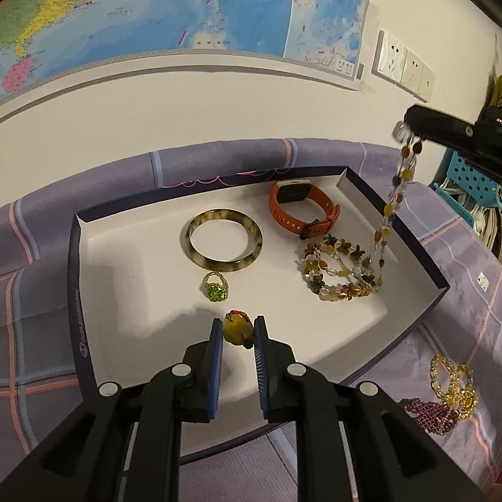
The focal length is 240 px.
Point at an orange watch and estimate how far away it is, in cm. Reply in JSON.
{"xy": [292, 190], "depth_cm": 22.3}
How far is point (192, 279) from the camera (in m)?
0.170
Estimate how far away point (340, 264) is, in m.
0.194
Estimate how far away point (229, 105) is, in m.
0.220
